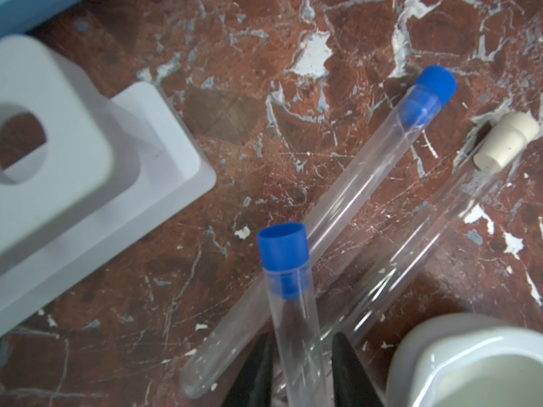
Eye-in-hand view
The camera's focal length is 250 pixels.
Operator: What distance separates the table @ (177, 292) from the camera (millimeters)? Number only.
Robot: 114
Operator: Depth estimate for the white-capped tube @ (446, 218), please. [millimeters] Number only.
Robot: 108
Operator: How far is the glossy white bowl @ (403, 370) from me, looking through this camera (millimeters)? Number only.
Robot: 83
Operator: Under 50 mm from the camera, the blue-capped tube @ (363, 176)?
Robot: no
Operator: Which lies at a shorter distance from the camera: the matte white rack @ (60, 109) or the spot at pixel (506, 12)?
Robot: matte white rack @ (60, 109)
